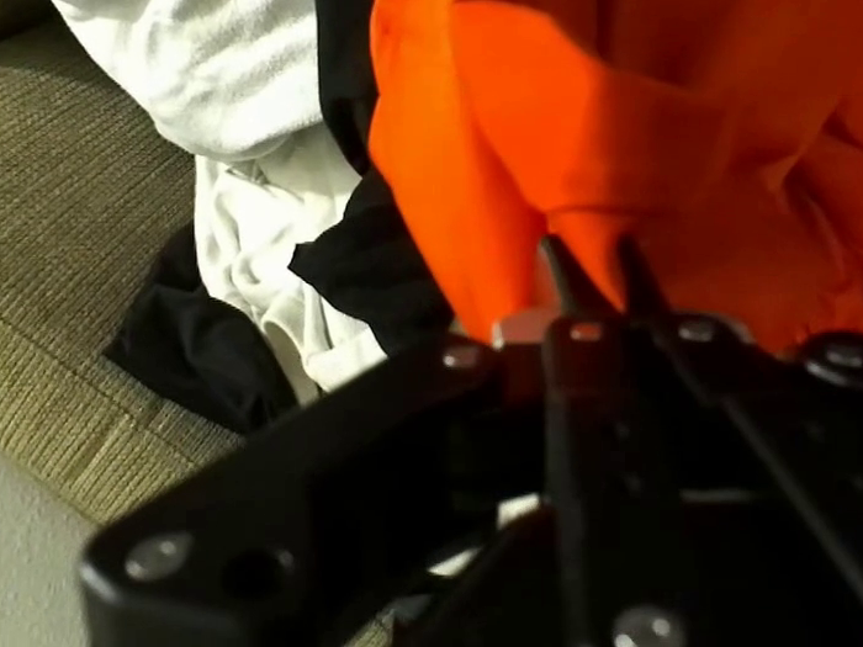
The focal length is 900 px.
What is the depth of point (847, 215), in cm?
45.6
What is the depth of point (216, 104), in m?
0.517
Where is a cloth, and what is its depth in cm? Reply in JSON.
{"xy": [190, 344], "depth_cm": 56.0}
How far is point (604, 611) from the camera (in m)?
0.071
